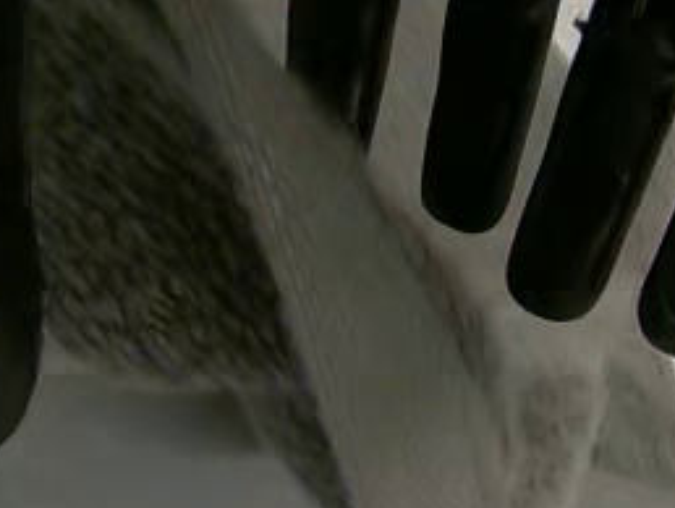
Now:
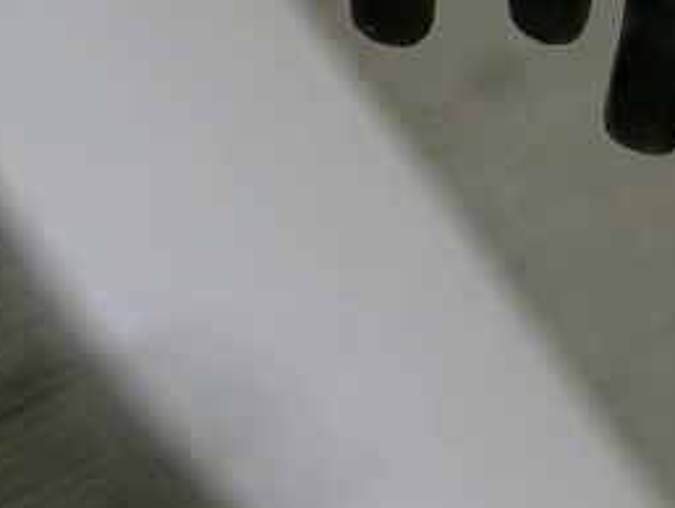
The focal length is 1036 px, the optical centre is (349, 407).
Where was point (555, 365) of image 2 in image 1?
out of view
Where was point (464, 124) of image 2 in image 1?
out of view
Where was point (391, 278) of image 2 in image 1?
out of view
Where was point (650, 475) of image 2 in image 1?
out of view
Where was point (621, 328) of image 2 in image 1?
out of view
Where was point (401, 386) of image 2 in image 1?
out of view
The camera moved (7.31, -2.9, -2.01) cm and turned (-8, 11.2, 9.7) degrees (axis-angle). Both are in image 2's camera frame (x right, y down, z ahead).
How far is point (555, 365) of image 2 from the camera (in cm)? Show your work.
Same point in image 1: out of view, so can't triangulate
Estimated depth ~ 63.2 cm
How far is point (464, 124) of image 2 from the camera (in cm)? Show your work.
Same point in image 1: out of view, so can't triangulate
Estimated depth ~ 63.1 cm
